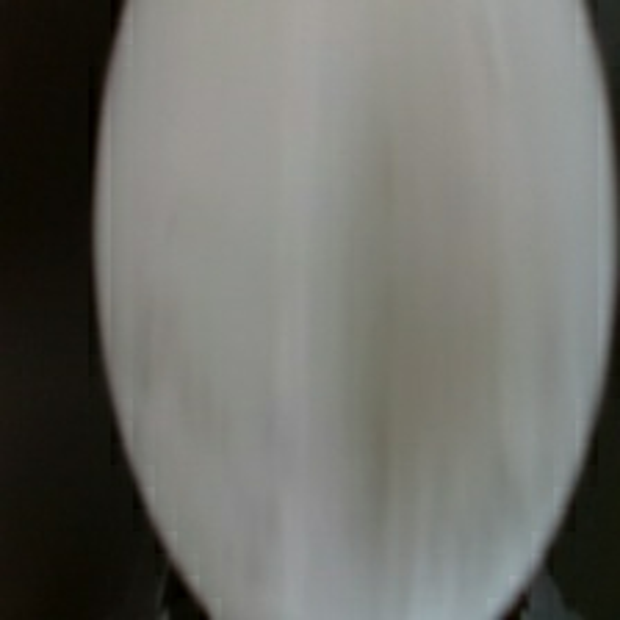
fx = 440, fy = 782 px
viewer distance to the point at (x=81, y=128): 8.2 cm
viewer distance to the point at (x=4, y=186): 8.2 cm
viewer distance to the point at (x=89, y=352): 9.6 cm
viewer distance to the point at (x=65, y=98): 8.0 cm
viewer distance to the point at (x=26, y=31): 7.5 cm
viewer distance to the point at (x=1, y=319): 8.9 cm
